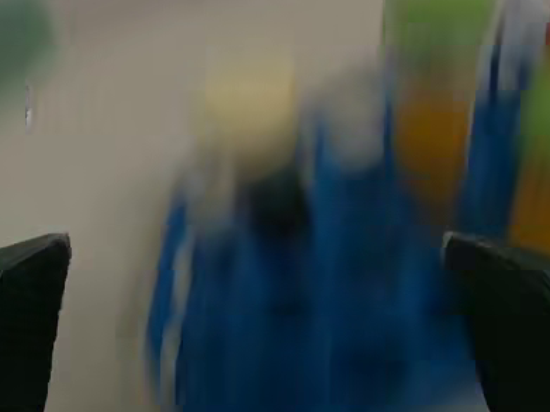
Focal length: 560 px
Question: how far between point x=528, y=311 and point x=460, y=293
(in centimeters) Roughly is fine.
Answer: I get 2 centimeters.

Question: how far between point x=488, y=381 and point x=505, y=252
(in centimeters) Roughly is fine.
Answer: I get 2 centimeters.

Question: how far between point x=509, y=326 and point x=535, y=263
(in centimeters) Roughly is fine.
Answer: I get 1 centimeter.

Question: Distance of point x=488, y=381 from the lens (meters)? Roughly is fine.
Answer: Depth: 0.09 meters.

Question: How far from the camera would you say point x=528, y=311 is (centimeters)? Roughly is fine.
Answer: It's about 8 centimeters away.

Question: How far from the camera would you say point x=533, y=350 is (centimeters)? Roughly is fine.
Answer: I'd estimate 8 centimeters.

